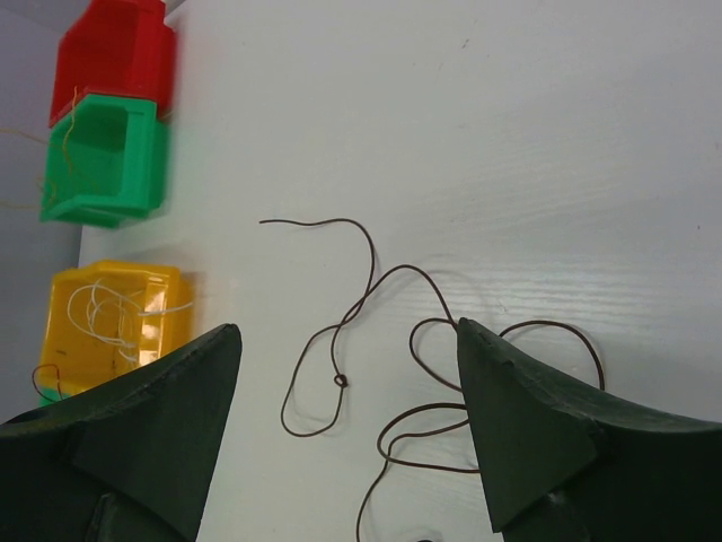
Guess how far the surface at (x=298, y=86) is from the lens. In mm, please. 363 millimeters
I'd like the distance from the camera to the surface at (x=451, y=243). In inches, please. 9.9 inches
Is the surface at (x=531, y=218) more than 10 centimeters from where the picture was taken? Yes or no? yes
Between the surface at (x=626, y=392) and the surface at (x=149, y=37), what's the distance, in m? 0.553 meters
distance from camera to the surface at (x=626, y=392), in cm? 18.6 centimeters
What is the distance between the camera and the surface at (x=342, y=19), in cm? 33.5 centimeters
